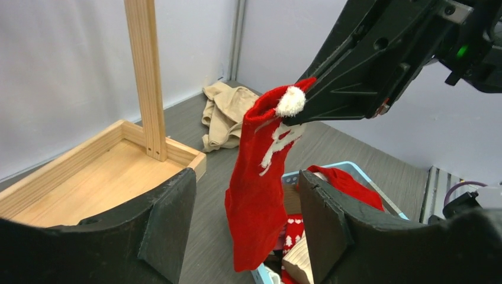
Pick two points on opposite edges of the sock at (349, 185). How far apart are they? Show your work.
Physical size ≈ 12.3 cm
Opposite edges: (320, 167), (382, 207)
Size in the image = √((382 − 320)² + (207 − 167)²) = 74 px
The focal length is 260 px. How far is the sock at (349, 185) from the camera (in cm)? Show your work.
Distance = focal length × physical size / size in the image = 260 × 12.3 / 74 = 43.2 cm
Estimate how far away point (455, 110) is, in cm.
62.8
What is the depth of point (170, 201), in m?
0.102
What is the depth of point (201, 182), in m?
0.559
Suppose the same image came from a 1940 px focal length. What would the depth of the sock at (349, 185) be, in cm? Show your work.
Distance = focal length × physical size / size in the image = 1940 × 12.3 / 74 = 322.5 cm
